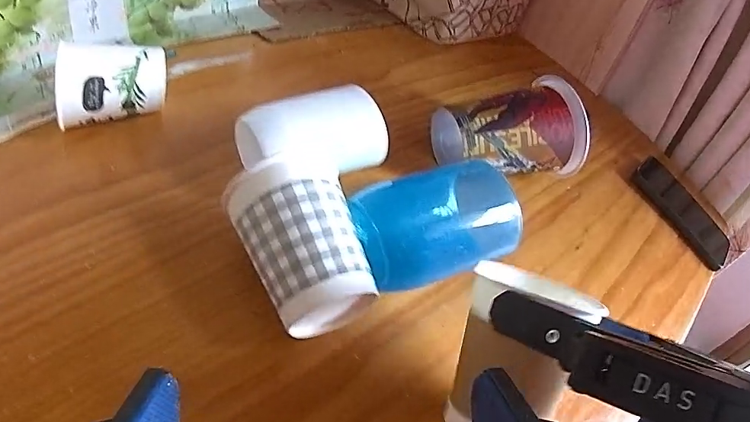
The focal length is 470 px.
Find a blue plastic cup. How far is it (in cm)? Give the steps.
Position in the image: (434, 227)
Endpoints: (423, 171), (454, 274)
Apparent size = sqrt((454 - 423)**2 + (274 - 171)**2) = 108 px
True size ~ 6.4 cm
Depth = focal length * true size / apparent size = 470 * 6.4 / 108 = 27.9 cm
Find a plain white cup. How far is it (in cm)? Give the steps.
Position in the image: (312, 128)
Endpoints: (238, 150), (385, 121)
Apparent size = sqrt((385 - 238)**2 + (150 - 121)**2) = 150 px
True size ~ 10.0 cm
Depth = focal length * true size / apparent size = 470 * 10.0 / 150 = 31.3 cm
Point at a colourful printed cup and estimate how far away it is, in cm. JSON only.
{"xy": [514, 128], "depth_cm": 31.7}
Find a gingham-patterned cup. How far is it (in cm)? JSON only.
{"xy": [301, 250], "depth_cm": 22.7}
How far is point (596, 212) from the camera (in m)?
0.370
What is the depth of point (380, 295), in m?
0.284
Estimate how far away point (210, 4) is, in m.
0.440
